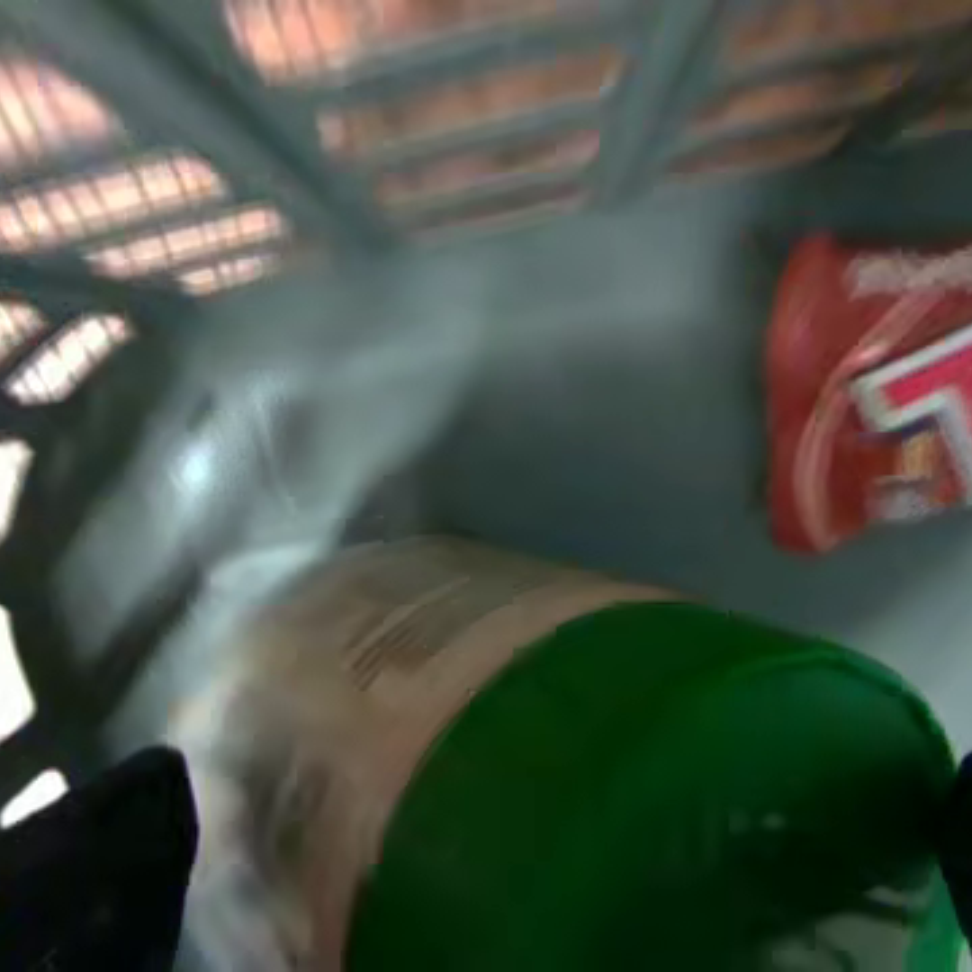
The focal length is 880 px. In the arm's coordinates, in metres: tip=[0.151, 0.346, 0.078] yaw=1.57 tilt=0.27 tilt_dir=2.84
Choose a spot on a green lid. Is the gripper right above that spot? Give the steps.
Green lid: at (692, 795)
Spot straight below the gripper: (554, 798)
Error right in the picture: about 0.011 m
Error up in the picture: about 0.011 m
Picture right, in the arm's axes = (cos(yaw), sin(yaw)) = (cos(1.57), sin(1.57)) = (0.001, 1.000)
Picture up, in the arm's axes = (-sin(yaw), cos(yaw)) = (-1.000, 0.001)
Move = error right * picture right + error up * picture up = 0.011 * (0.001, 1.000) + 0.011 * (-1.000, 0.001) = (-0.011, 0.011) m
Goal = tip + move = (0.151, 0.346) + (-0.011, 0.011) = (0.140, 0.357) m
Distance to move = sqrt((-0.011)^2 + 0.011^2) = 0.016 m
Lined up (within 0.02 m)? 0.016 < 0.02, so yes
